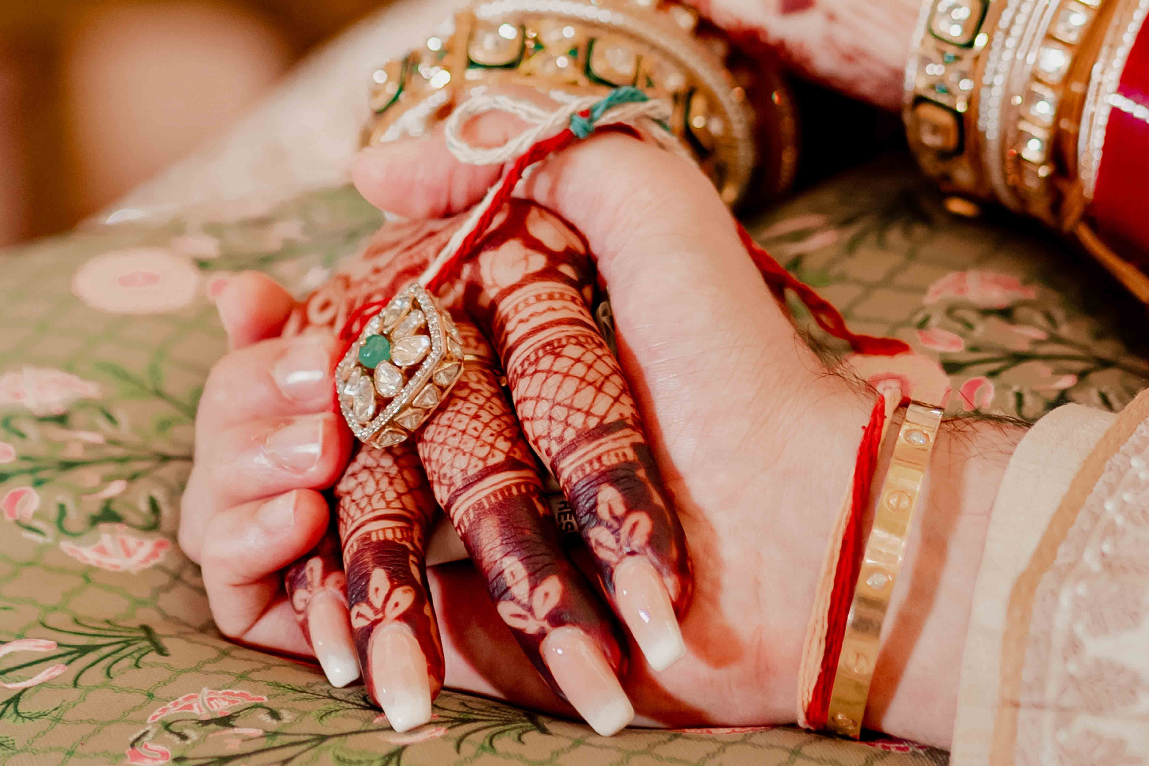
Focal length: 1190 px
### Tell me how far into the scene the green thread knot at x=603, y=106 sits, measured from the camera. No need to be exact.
24 centimeters

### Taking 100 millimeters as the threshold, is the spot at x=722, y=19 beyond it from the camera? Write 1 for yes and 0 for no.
1

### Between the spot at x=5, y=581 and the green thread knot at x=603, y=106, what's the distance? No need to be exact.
16 centimeters

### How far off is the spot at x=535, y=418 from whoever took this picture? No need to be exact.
21 centimeters

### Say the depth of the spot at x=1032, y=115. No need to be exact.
26 centimeters

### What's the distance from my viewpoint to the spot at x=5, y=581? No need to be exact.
24 centimeters

